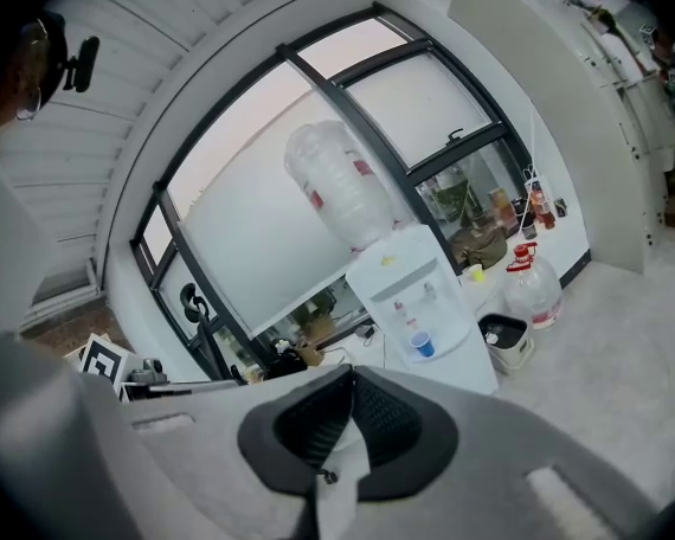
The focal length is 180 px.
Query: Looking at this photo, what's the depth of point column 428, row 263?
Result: 50.3 cm
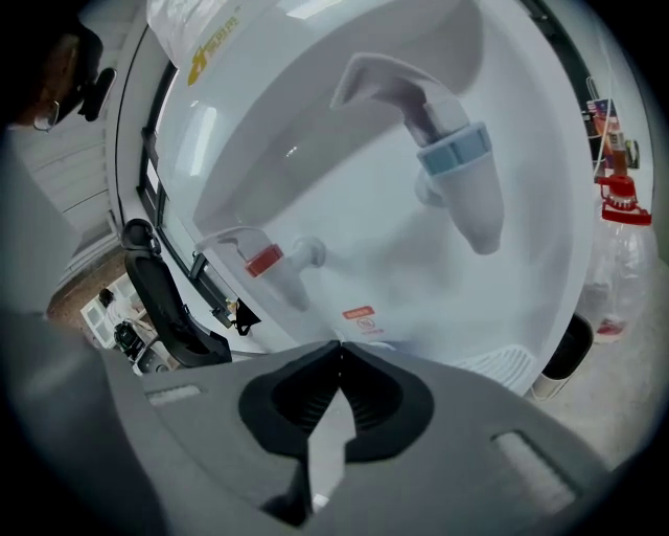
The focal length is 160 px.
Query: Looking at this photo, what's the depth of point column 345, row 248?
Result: 12.2 cm
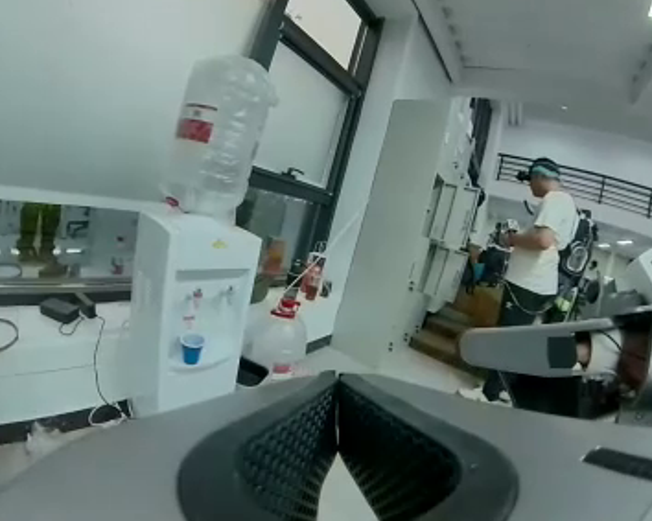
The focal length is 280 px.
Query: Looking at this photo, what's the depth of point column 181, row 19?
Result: 89.9 cm
